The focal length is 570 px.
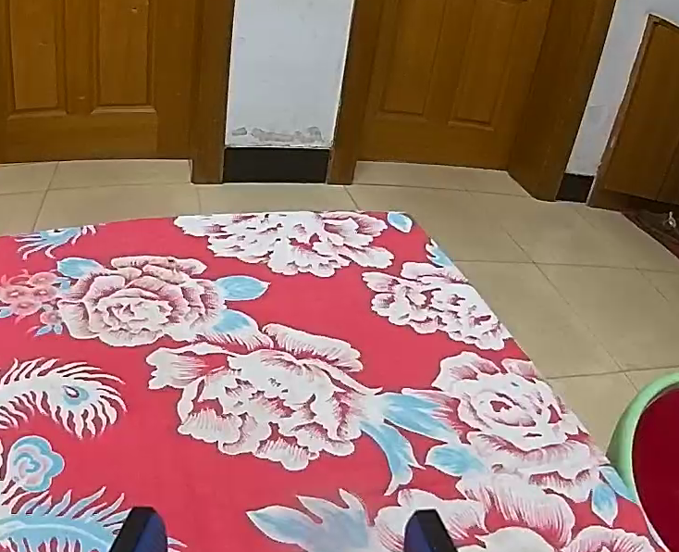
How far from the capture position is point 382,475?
0.289 metres

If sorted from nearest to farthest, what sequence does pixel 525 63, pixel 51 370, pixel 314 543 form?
1. pixel 314 543
2. pixel 51 370
3. pixel 525 63

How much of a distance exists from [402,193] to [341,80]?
18.18 inches

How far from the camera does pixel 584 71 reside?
1950 millimetres

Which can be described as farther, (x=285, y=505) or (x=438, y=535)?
(x=285, y=505)

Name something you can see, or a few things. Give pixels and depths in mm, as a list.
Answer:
- red flowered cloth (263, 428): 304 mm

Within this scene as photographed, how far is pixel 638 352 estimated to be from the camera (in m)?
1.452

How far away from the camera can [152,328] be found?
362mm

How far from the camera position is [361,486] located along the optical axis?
28.0 cm

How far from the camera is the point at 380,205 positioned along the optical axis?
188.6cm

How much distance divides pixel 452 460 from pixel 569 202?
2226mm

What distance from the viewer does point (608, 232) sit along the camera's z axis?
83.35 inches

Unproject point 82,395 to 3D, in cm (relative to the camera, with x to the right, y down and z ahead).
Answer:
(-14.9, 6.6, 30.2)

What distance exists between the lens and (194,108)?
73.14 inches

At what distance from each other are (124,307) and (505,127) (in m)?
2.203

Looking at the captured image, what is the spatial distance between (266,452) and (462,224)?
167.5cm

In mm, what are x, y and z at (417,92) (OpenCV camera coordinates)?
(303, -710, 2096)

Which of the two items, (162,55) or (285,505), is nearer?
(285,505)
